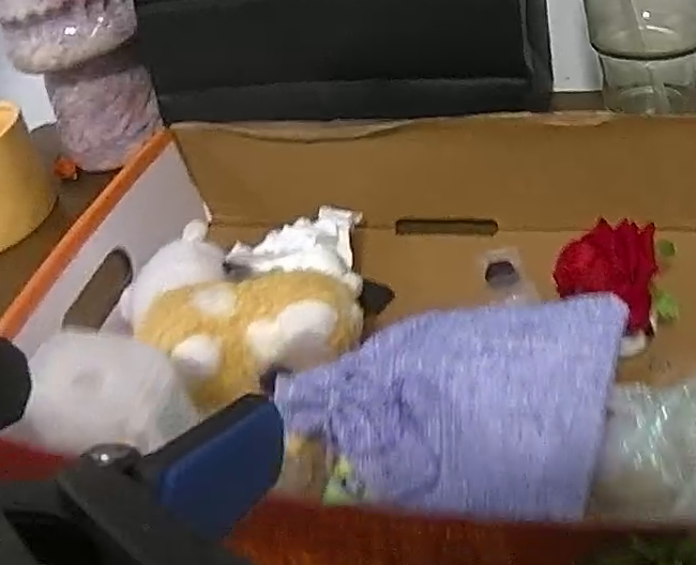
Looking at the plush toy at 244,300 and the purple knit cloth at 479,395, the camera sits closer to the purple knit cloth.
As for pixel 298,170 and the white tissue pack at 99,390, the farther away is pixel 298,170.
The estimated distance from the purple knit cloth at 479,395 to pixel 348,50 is 0.271 m.
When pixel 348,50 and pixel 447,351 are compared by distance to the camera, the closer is pixel 447,351.
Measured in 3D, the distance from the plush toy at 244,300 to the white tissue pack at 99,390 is 0.090 m.
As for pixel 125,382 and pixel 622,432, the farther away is pixel 125,382.
